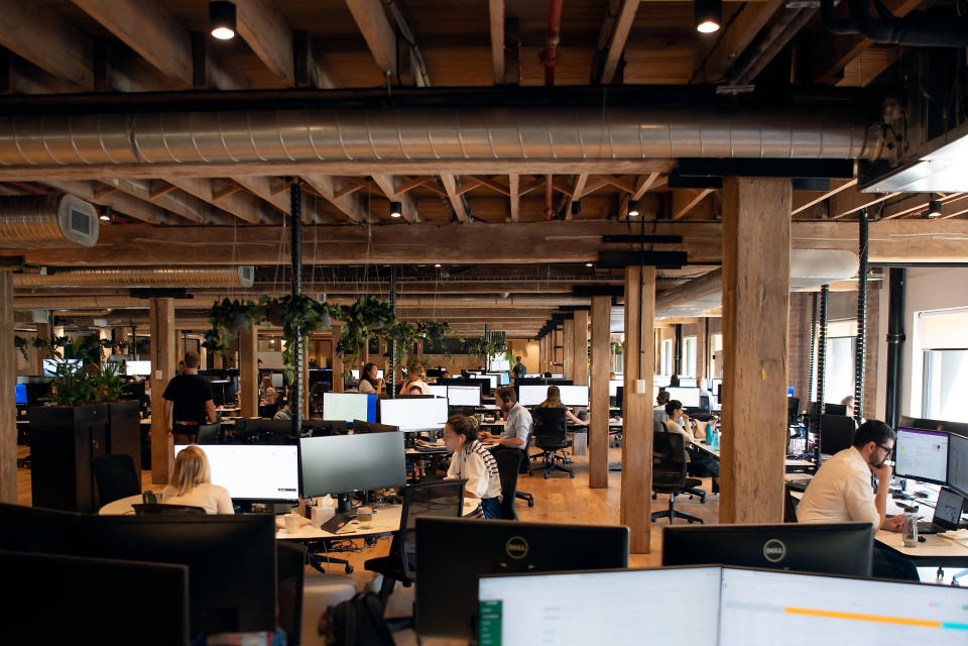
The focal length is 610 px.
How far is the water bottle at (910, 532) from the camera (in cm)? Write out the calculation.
Endpoints: (910, 512), (910, 548)
True span ≈ 22.0 cm
Apparent span = 548 - 512 = 36 px
Depth = focal length * true span / apparent span = 610 * 22.0 / 36 = 372.8 cm
